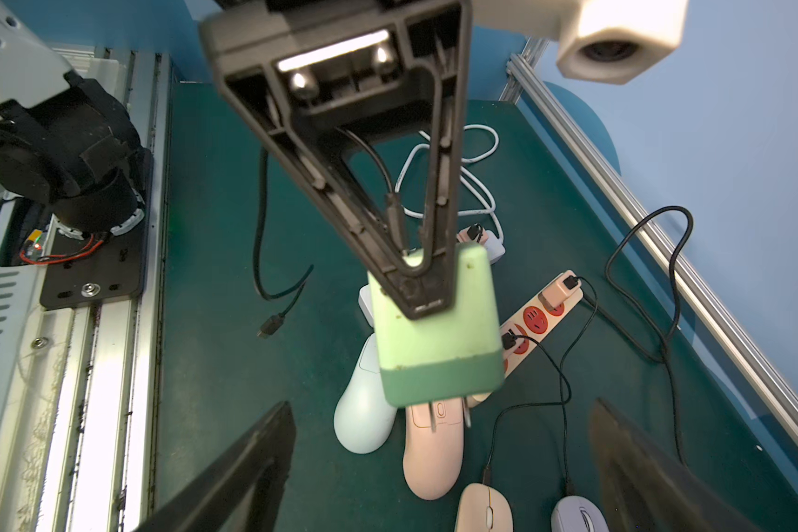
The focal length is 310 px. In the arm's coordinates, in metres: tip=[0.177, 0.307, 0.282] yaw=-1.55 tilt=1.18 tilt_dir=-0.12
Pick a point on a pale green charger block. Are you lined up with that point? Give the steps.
Pale green charger block: at (436, 332)
Where the gripper would land if lowered straight down: (341, 496)
Gap right in the picture ≈ -0.001 m
Gap up in the picture ≈ 0.028 m
Picture right, in the arm's axes = (cos(yaw), sin(yaw)) = (cos(-1.55), sin(-1.55)) = (0.021, -1.000)
Picture up, in the arm's axes = (-sin(yaw), cos(yaw)) = (1.000, 0.021)
Move = gap right × picture right + gap up × picture up = -0.001 × (0.021, -1.000) + 0.028 × (1.000, 0.021) = (0.028, 0.002) m
Target = tip + move = (0.177, 0.307) + (0.028, 0.002) = (0.205, 0.309) m
Length of the move = √(0.028² + 0.002²) = 0.028 m
Lined up (within 0.02 m)? 0.028 ≥ 0.02, so no
